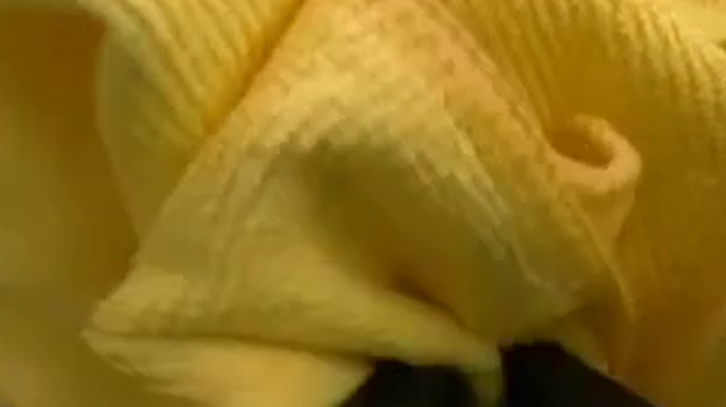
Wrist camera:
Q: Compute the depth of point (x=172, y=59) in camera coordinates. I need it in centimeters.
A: 8.0
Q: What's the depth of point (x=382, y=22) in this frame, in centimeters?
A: 8.5
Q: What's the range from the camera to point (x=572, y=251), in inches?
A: 3.5
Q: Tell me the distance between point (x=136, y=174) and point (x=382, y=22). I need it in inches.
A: 1.2
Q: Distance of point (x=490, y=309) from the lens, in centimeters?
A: 9.2
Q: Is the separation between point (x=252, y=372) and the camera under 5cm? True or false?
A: false
